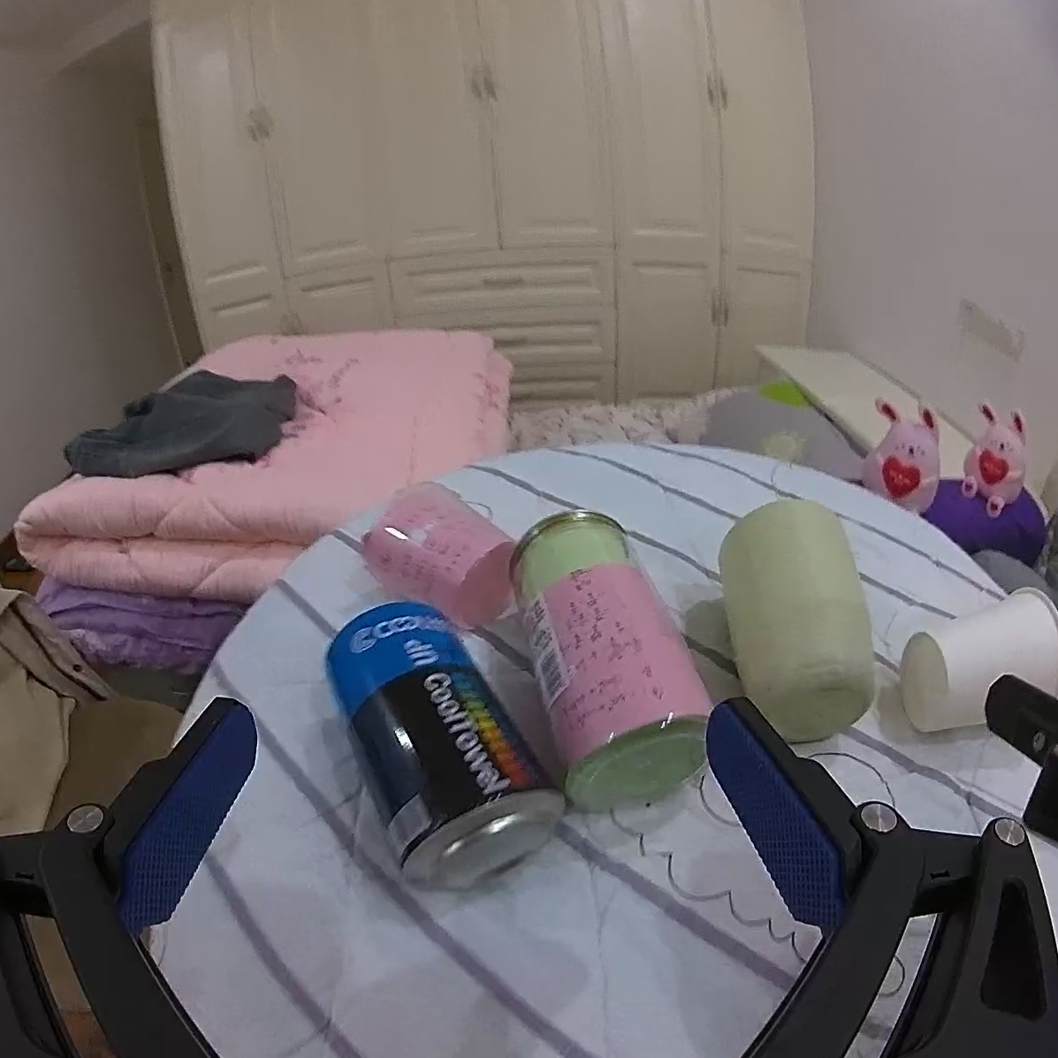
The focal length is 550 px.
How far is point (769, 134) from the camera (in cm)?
129.5
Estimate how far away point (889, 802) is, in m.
0.174
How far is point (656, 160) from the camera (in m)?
1.427
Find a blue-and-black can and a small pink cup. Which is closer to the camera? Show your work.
Blue-and-black can: pixel (462, 795), depth ≈ 16.1 cm
Small pink cup: pixel (433, 551), depth ≈ 28.0 cm
Depths: 16.1 < 28.0
Closer: blue-and-black can
